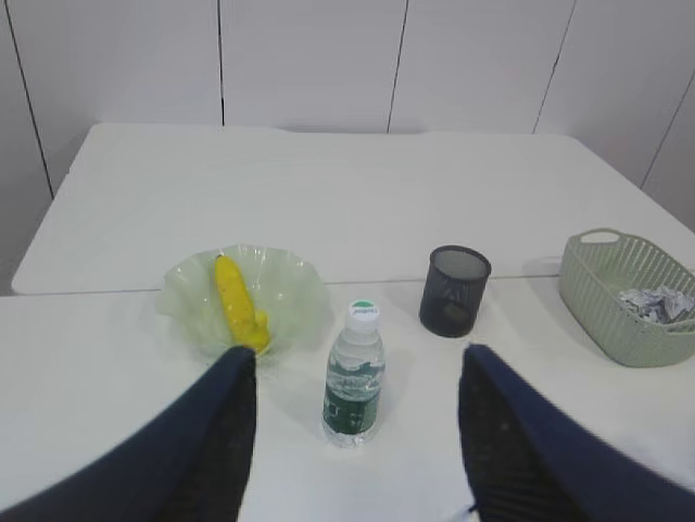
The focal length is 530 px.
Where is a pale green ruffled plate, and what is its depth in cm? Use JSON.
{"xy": [286, 287], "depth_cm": 77.4}
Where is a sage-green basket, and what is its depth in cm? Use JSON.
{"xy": [606, 261], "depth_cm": 86.9}
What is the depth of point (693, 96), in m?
1.460
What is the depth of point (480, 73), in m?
1.313
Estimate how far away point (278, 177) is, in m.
1.092
